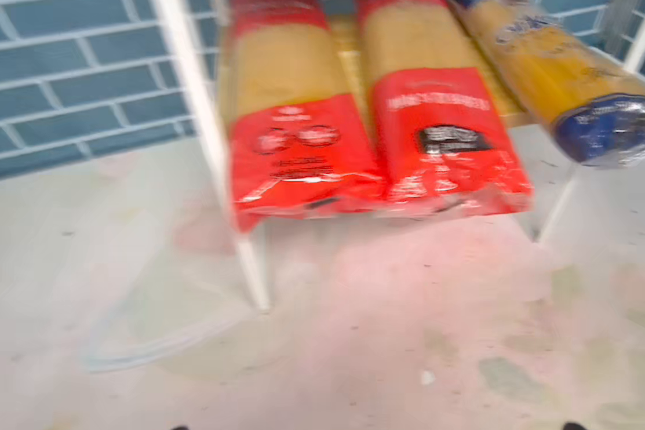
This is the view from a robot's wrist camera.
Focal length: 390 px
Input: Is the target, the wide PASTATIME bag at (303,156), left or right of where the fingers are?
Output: Hmm, left.
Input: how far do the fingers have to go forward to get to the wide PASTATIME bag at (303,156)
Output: 5.5 in forward.
